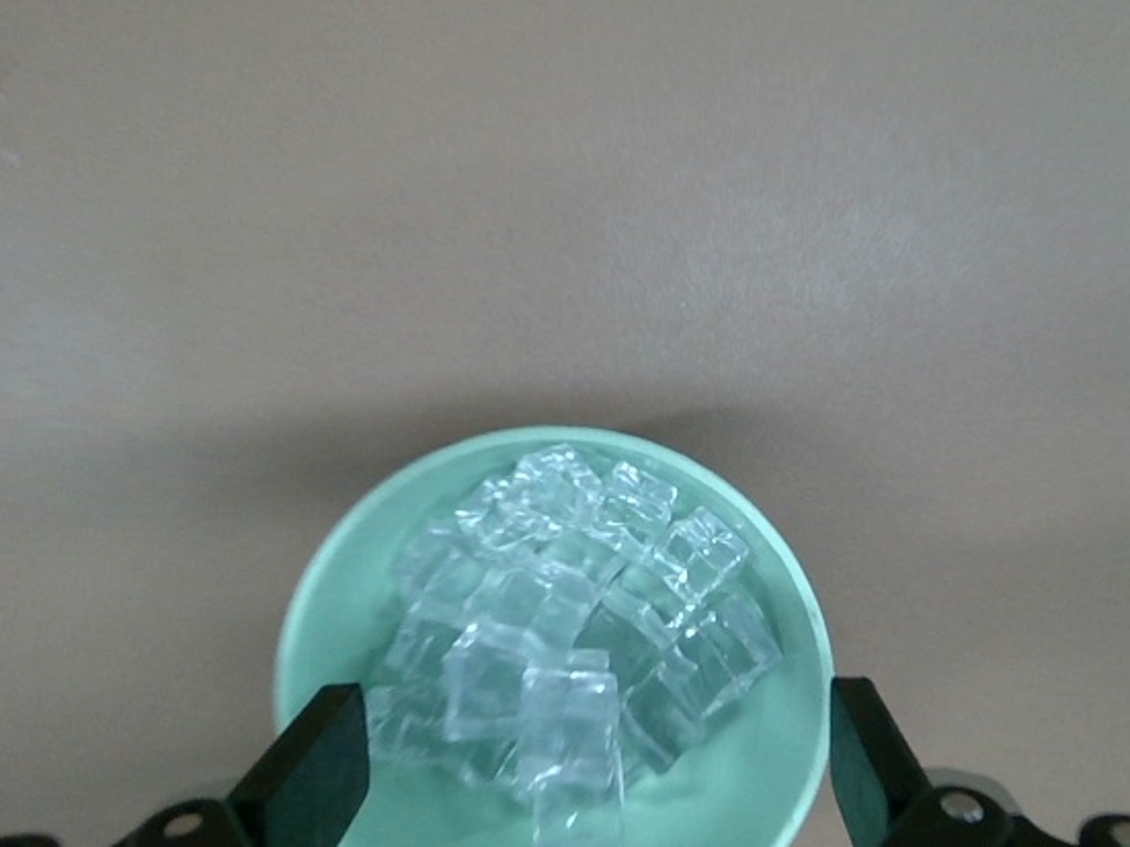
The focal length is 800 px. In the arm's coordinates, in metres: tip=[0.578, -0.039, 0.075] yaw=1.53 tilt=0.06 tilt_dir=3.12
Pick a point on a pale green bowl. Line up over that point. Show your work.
Pale green bowl: at (712, 823)
Where the gripper would land: (609, 612)
Offset right in the picture: about 0.026 m
Offset up in the picture: about -0.054 m
Picture right, in the arm's axes = (cos(yaw), sin(yaw)) = (cos(1.53), sin(1.53)) = (0.041, 0.999)
Picture up, in the arm's axes = (-sin(yaw), cos(yaw)) = (-0.999, 0.041)
Move = offset right * picture right + offset up * picture up = 0.026 * (0.041, 0.999) + (-0.054) * (-0.999, 0.041) = (0.055, 0.024) m
Target = tip + move = (0.578, -0.039) + (0.055, 0.024) = (0.633, -0.015) m
Length of the move = sqrt(0.055^2 + 0.024^2) = 0.060 m
Already lined up (within 0.02 m)? 0.060 >= 0.02, so no
